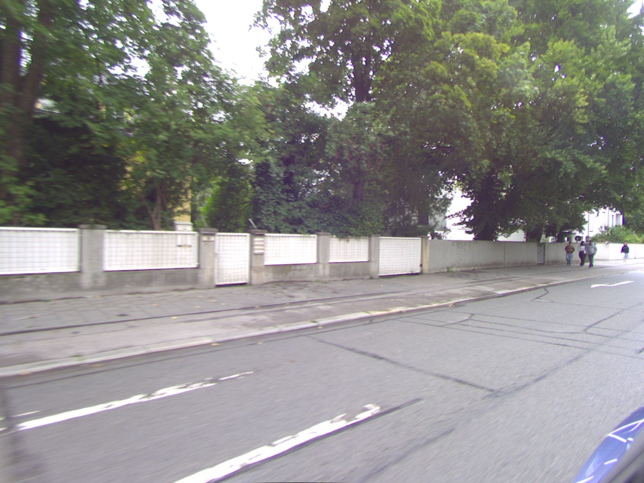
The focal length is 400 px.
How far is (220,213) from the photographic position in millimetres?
13150

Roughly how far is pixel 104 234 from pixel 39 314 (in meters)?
2.48

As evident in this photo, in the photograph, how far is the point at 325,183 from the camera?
1345 centimetres

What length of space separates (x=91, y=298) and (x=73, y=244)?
127 centimetres

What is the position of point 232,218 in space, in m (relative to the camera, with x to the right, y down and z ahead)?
(-3.51, -0.87, 15.54)

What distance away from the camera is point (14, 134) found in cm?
834

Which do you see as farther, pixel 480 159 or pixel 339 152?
pixel 480 159

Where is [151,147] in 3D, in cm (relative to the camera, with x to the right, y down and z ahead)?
(-376, -200, 860)

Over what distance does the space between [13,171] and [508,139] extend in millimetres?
17256

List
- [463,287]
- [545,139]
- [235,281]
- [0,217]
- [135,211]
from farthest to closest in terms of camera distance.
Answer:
[545,139], [463,287], [235,281], [135,211], [0,217]

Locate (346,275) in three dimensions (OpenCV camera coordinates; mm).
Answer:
(860, 1148, 14062)

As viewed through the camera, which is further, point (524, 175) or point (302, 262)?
point (524, 175)

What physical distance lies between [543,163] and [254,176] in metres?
12.9

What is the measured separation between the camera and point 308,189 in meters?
13.7

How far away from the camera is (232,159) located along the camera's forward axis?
10.3 m

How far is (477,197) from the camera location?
2546 centimetres

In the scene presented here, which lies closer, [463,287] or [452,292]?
[452,292]

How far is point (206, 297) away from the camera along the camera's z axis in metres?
9.05

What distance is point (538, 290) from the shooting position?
1394 centimetres

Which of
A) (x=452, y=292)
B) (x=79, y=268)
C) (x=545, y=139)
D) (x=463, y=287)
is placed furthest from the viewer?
(x=545, y=139)

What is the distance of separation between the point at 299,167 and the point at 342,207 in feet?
6.74

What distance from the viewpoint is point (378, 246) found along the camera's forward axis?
15174 millimetres

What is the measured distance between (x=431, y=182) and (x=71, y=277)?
17.0 meters
